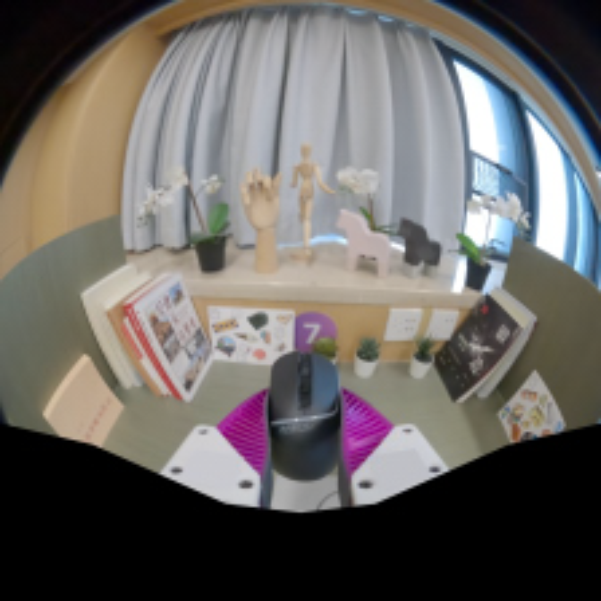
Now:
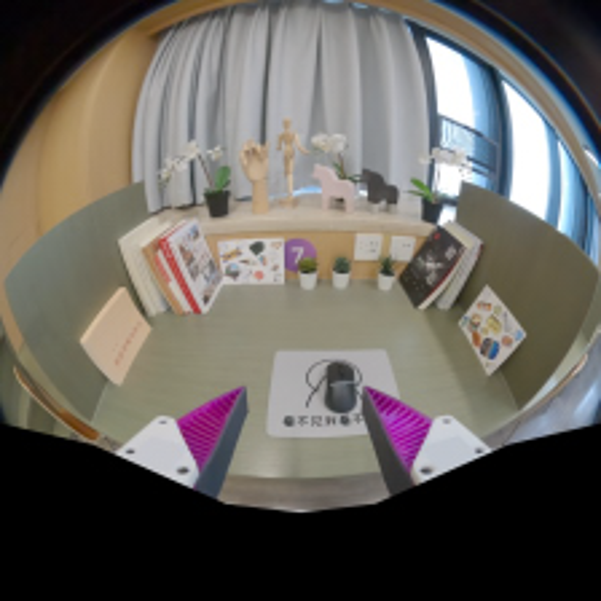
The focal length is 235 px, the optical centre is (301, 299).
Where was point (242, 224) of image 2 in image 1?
[240, 287]
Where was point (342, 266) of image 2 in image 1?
[369, 352]
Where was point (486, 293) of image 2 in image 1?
[534, 380]
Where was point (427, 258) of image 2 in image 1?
[472, 338]
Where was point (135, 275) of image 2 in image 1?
[103, 339]
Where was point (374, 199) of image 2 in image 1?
[413, 261]
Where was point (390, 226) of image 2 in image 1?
[432, 298]
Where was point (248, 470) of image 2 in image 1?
out of view
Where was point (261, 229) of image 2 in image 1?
[264, 297]
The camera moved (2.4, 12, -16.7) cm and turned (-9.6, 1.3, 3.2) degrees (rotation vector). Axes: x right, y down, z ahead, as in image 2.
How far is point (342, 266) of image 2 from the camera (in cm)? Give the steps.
Match in image 1: (369, 352)
Lens distortion: small
Corrected for the turn = (369, 352) rotated by (9.6, -1.3, -3.2) degrees = (364, 308)
Disparity in y = 308 - 266 = 42 px
Pixels from centre = 308 - 299 = 9 px
Depth = (focal length · move down - pixels from centre · move ahead) / disparity = (235 · 12 - 9 · (-16.7)) / 42 = (2820 - (-150.3)) / 42 = 2970.3 / 42 = 70.7 cm
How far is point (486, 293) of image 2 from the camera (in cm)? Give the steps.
Match in image 1: (534, 380)
Lens distortion: too large to triangulate
Depth ≈ 48.2 cm
